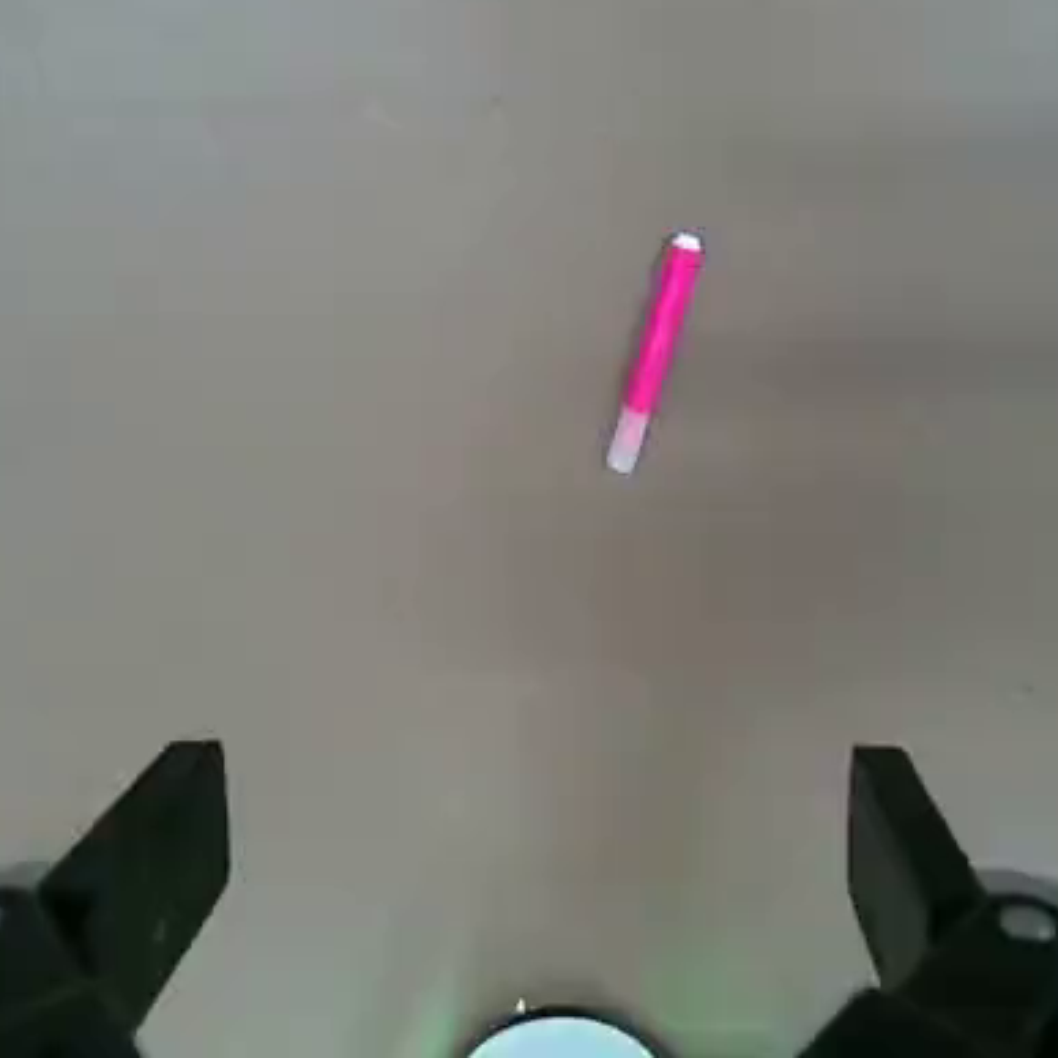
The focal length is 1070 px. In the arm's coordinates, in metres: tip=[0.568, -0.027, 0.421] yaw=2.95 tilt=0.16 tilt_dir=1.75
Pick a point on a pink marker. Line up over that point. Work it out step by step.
Pink marker: at (657, 348)
Spot straight below the gripper: (550, 294)
Gap right in the image ≈ 0.056 m
Gap up in the image ≈ -0.028 m
Image right, in the arm's axes = (cos(yaw), sin(yaw)) = (cos(2.95), sin(2.95)) = (-0.982, 0.190)
Image up, in the arm's axes = (-sin(yaw), cos(yaw)) = (-0.190, -0.982)
Move = gap right · image right + gap up · image up = 0.056 · (-0.982, 0.190) + (-0.028) · (-0.190, -0.982) = (-0.050, 0.038) m
Target = tip + move = (0.568, -0.027) + (-0.050, 0.038) = (0.518, 0.011) m
Distance to move = √((-0.050)² + 0.038²) = 0.063 m
Lined up to begin with (within 0.02 m)? 0.063 ≥ 0.02, so no
